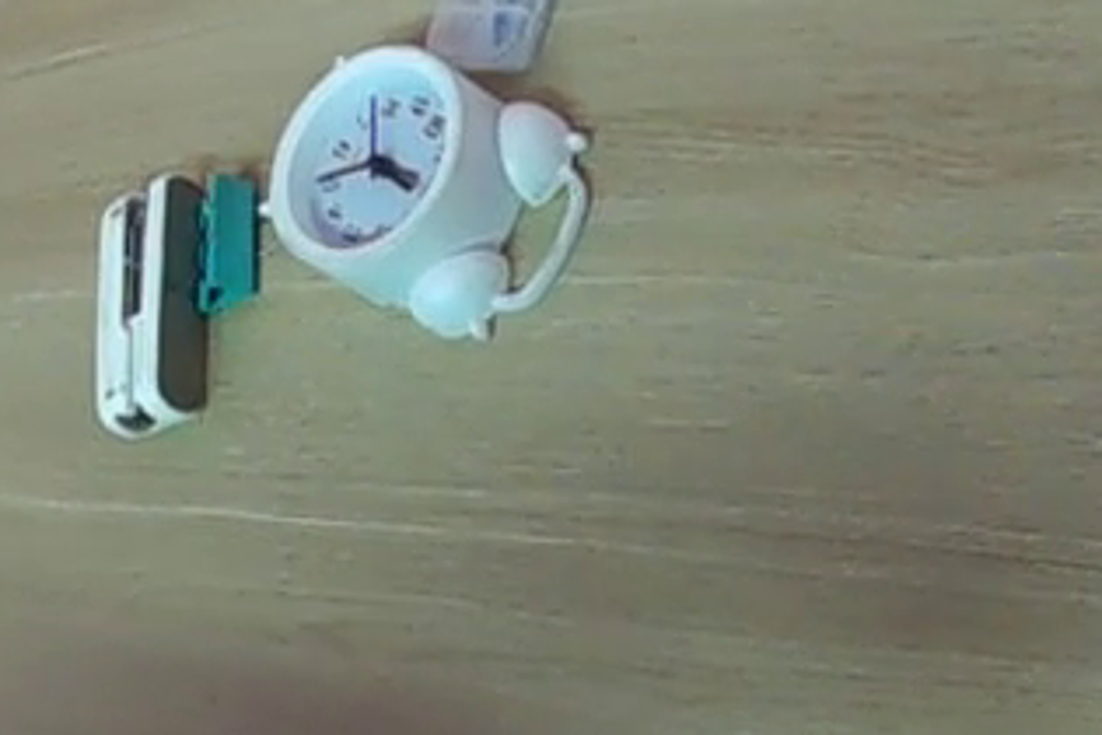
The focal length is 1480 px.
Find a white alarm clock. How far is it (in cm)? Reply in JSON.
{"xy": [404, 173], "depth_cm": 49.7}
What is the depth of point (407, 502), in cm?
50.6
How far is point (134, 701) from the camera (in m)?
0.56
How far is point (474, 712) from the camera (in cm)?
47.6
